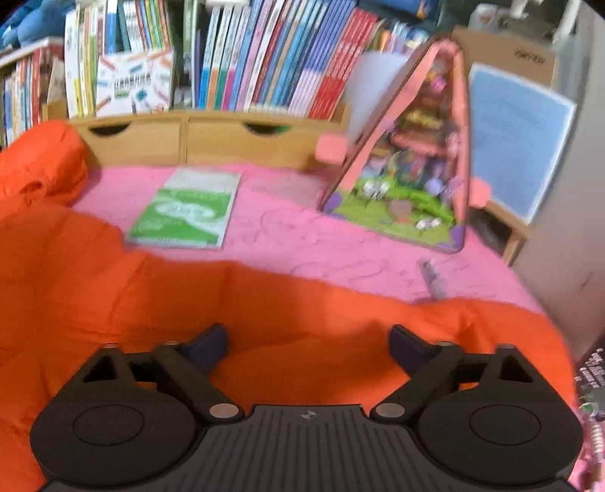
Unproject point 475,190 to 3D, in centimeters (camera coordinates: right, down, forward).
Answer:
(20.1, -8.6, 29.1)

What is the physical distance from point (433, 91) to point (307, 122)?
21.3cm

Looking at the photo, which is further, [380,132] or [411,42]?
[411,42]

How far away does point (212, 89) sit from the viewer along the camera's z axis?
0.33 meters

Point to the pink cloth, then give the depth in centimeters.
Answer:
[340, 246], 27.9 centimeters

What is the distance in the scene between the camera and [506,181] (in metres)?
0.29

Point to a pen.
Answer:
(433, 278)

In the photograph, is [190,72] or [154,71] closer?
[154,71]

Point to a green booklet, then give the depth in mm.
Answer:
(185, 210), 273 mm

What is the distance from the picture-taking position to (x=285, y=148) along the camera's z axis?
394mm

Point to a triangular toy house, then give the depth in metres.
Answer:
(408, 159), 0.281 metres

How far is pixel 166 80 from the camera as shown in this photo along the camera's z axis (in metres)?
0.29

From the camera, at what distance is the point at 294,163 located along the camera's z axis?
1.345 ft

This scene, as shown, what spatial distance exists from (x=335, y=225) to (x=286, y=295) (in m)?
0.16

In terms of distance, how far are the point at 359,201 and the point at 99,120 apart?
37.5 cm

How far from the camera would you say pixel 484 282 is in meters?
0.28

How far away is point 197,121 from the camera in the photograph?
337 millimetres

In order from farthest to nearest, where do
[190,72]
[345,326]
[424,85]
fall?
[190,72], [424,85], [345,326]

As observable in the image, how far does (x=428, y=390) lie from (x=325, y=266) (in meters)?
0.19

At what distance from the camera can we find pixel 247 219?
28.7cm

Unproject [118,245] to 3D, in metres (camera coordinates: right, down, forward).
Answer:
(-0.136, -0.012, 0.170)
